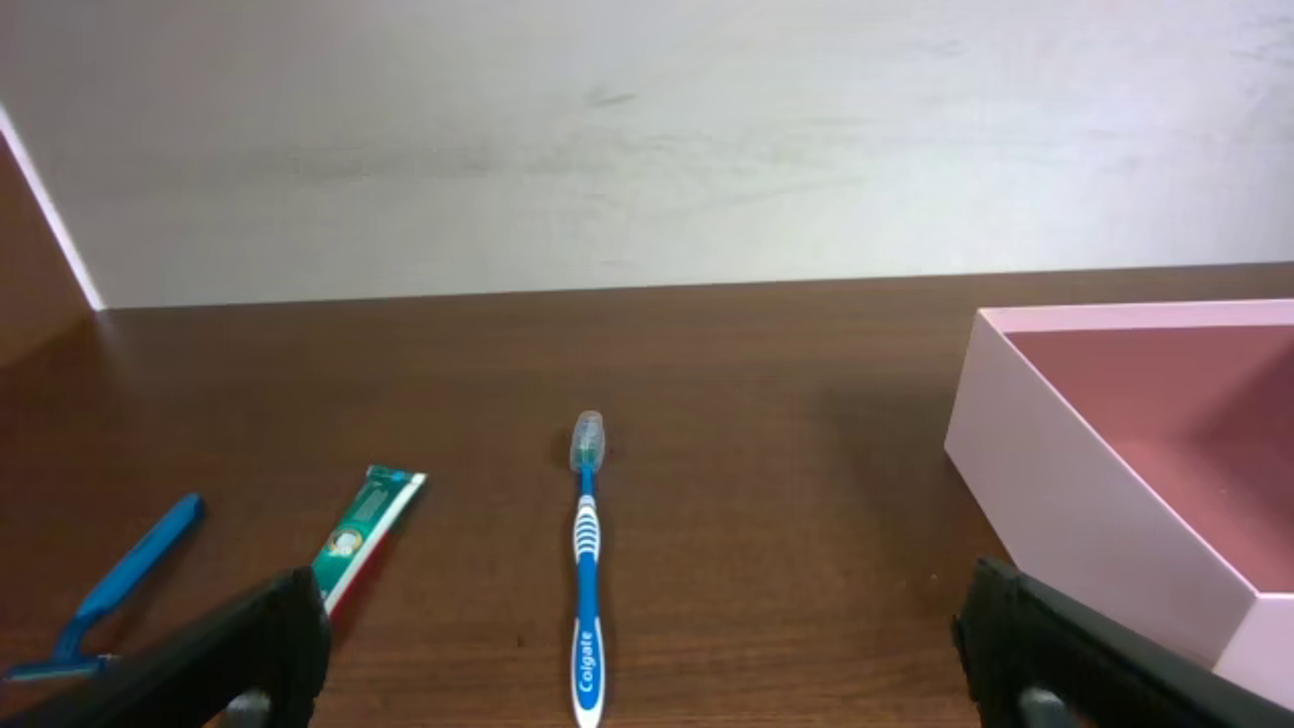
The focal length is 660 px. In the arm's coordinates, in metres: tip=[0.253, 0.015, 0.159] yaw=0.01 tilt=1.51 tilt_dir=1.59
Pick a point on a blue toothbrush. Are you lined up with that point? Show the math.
Blue toothbrush: pixel (587, 573)
Spot straight below the gripper: below the image
Gap right in the image ~ -0.034 m
Gap up in the image ~ 0.155 m
Image right, in the arm's axes = (cos(yaw), sin(yaw)) = (cos(0.01), sin(0.01)) = (1.000, 0.010)
Image up, in the arm's axes = (-sin(yaw), cos(yaw)) = (-0.010, 1.000)
Move = gap right * image right + gap up * image up = -0.034 * (1.000, 0.010) + 0.155 * (-0.010, 1.000) = (-0.036, 0.155) m
Target = tip + move = (0.253, 0.015) + (-0.036, 0.155) = (0.217, 0.170) m
Distance to move = sqrt((-0.036)**2 + 0.155**2) = 0.159 m
Lined up (within 0.02 m)? 0.159 >= 0.02, so no
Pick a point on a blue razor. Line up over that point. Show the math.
Blue razor: pixel (118, 589)
Spot straight below the gripper: below the image
Gap right in the image ~ -0.259 m
Gap up in the image ~ 0.150 m
Image right, in the arm's axes = (cos(yaw), sin(yaw)) = (cos(0.01), sin(0.01)) = (1.000, 0.010)
Image up, in the arm's axes = (-sin(yaw), cos(yaw)) = (-0.010, 1.000)
Move = gap right * image right + gap up * image up = -0.259 * (1.000, 0.010) + 0.150 * (-0.010, 1.000) = (-0.261, 0.147) m
Target = tip + move = (0.253, 0.015) + (-0.261, 0.147) = (-0.008, 0.162) m
Distance to move = sqrt((-0.261)**2 + 0.147**2) = 0.300 m
Lined up before the move (within 0.02 m)? 0.300 >= 0.02, so no
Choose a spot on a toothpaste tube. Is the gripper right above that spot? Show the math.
Toothpaste tube: pixel (364, 530)
Spot straight below the gripper: below the image
Gap right in the image ~ -0.151 m
Gap up in the image ~ 0.183 m
Image right, in the arm's axes = (cos(yaw), sin(yaw)) = (cos(0.01), sin(0.01)) = (1.000, 0.010)
Image up, in the arm's axes = (-sin(yaw), cos(yaw)) = (-0.010, 1.000)
Move = gap right * image right + gap up * image up = -0.151 * (1.000, 0.010) + 0.183 * (-0.010, 1.000) = (-0.153, 0.181) m
Target = tip + move = (0.253, 0.015) + (-0.153, 0.181) = (0.100, 0.196) m
Distance to move = sqrt((-0.153)**2 + 0.181**2) = 0.237 m
Lined up (within 0.02 m)? 0.237 >= 0.02, so no
